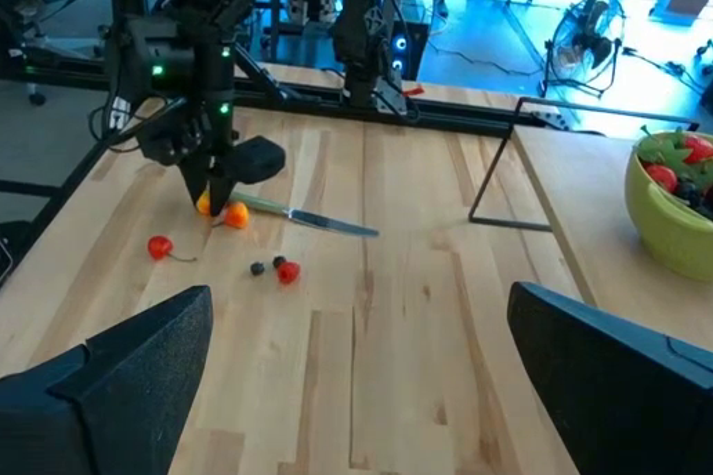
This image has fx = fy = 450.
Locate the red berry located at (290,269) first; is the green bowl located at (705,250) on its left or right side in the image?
right

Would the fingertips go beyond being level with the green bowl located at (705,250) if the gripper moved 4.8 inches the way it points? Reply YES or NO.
NO

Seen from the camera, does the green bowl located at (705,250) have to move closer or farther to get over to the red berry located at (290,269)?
farther

